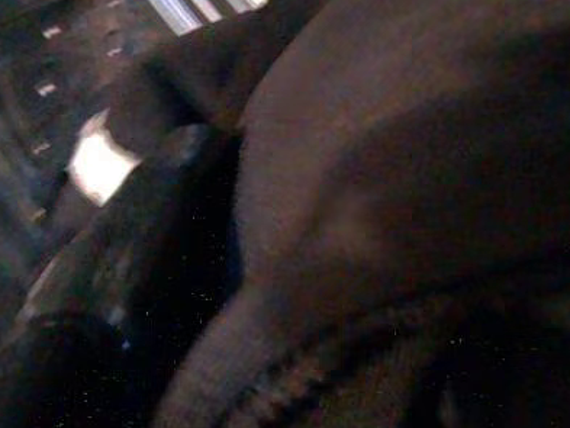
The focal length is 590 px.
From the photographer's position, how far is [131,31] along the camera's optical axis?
1.304ft

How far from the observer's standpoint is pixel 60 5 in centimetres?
36.6

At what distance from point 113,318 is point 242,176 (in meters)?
0.023

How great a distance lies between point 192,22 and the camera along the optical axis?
41.8 cm

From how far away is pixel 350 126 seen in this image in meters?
0.069

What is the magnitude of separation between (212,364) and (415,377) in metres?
0.021

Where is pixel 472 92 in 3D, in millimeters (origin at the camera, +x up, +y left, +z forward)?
(13, -21, 63)

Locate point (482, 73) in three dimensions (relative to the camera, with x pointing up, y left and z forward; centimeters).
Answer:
(1.6, -2.2, 6.3)

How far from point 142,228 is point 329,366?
0.028m

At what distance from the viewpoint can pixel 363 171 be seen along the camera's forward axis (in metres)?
0.064

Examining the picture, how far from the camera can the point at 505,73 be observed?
6.2 cm

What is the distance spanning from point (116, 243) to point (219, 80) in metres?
0.053

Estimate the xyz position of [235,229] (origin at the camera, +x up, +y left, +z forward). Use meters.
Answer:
(-0.002, 0.006, 0.075)

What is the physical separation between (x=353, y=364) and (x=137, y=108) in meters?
0.074

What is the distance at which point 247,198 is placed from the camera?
72 mm

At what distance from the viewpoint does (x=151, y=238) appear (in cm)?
7.1

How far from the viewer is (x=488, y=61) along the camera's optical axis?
2.50 inches

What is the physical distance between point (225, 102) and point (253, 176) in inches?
1.60
